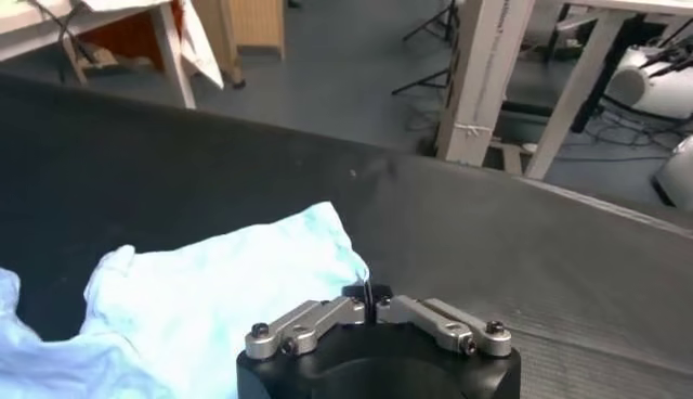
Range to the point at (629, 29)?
1.57 m
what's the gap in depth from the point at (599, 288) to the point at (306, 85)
1.98 m
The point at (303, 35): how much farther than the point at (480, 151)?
1.80 m
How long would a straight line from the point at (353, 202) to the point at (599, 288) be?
0.18 m
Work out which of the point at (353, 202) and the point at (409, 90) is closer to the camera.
the point at (353, 202)
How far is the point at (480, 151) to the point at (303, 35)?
2.30 m
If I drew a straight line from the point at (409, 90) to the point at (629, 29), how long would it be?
1.08 m
